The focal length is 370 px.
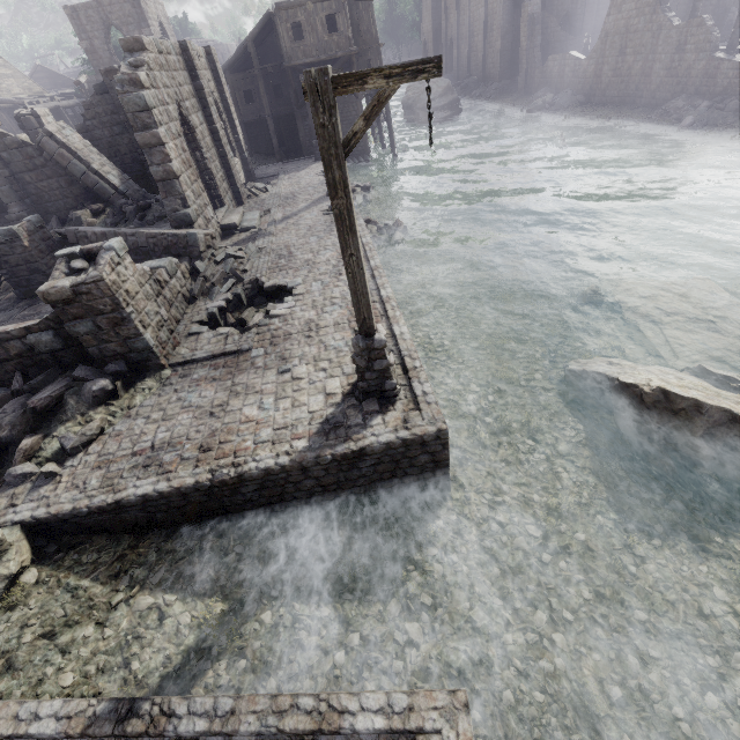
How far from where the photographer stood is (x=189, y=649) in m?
5.23

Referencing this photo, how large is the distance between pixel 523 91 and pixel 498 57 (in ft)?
19.7

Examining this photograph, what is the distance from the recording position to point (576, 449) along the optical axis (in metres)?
7.57

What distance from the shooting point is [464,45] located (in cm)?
4912

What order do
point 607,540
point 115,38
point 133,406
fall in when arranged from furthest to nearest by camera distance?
point 115,38
point 133,406
point 607,540

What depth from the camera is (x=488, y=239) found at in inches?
643

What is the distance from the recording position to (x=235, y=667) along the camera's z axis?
200 inches

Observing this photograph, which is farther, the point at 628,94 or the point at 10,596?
the point at 628,94

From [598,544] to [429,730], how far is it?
4.01 metres

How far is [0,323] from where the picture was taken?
35.8 ft

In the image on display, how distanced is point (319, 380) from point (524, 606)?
5113 mm

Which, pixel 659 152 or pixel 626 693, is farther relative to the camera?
pixel 659 152

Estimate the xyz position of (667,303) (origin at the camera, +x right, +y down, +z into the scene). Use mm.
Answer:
(8367, -1868, 10398)

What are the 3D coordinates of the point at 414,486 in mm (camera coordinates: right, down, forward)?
(819, 2137, 6805)

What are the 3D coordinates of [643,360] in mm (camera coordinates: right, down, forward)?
(6940, -249, 9391)

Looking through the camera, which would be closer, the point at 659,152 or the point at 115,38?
the point at 659,152

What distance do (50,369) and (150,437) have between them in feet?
10.4

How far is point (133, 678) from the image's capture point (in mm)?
4953

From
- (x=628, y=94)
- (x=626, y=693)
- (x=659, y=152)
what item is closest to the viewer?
(x=626, y=693)

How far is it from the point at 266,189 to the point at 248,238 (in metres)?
7.67

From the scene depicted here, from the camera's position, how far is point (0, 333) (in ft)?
25.9

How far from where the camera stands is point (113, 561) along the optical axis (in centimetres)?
604

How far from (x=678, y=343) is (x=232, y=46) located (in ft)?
232
